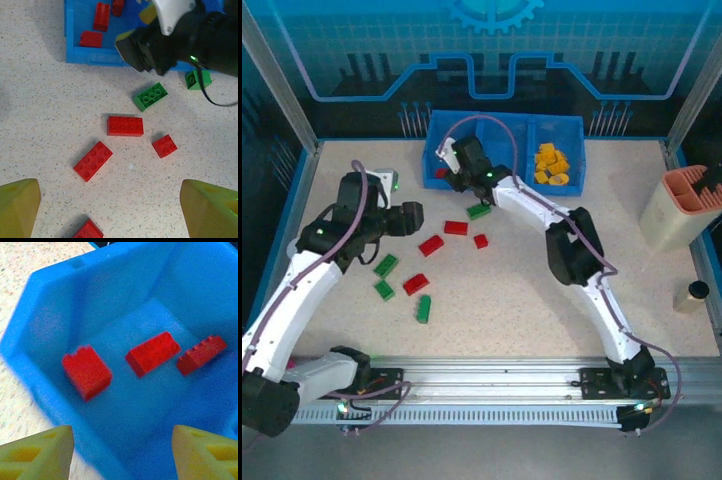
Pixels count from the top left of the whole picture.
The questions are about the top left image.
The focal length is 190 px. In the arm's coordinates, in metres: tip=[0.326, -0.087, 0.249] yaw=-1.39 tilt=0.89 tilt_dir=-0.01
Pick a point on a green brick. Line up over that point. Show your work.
Green brick: pixel (150, 95)
Where the gripper would land: (76, 195)
Offset right in the picture ≈ 0.133 m
Offset up in the picture ≈ 0.187 m
Picture right, in the arm's axes = (cos(yaw), sin(yaw)) = (cos(-1.39), sin(-1.39)) = (0.180, -0.984)
Picture up, in the arm's axes = (-sin(yaw), cos(yaw)) = (0.984, 0.180)
Move = offset right × picture right + offset up × picture up = 0.133 × (0.180, -0.984) + 0.187 × (0.984, 0.180) = (0.208, -0.097) m
Goal = tip + move = (0.326, -0.087) + (0.208, -0.097) = (0.534, -0.184) m
Distance to move = √(0.208² + (-0.097)²) = 0.230 m
Already lined up (within 0.02 m)? 0.230 ≥ 0.02, so no
